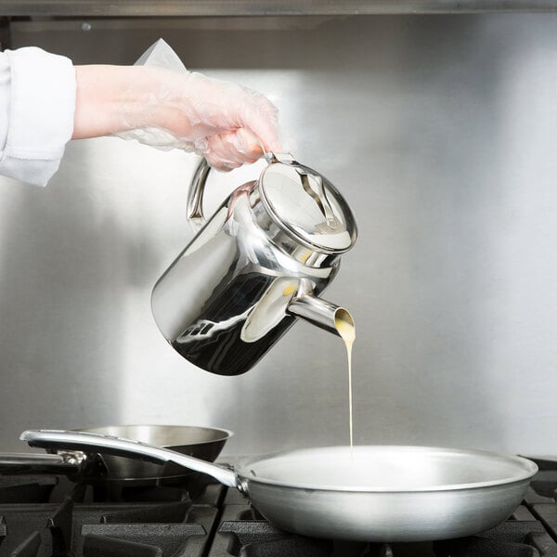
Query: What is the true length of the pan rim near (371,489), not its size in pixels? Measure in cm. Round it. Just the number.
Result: 25
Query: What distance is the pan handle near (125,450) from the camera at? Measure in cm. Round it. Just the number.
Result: 115
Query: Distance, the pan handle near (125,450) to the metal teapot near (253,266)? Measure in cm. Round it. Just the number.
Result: 20
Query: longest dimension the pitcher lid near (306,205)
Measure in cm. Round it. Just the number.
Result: 11
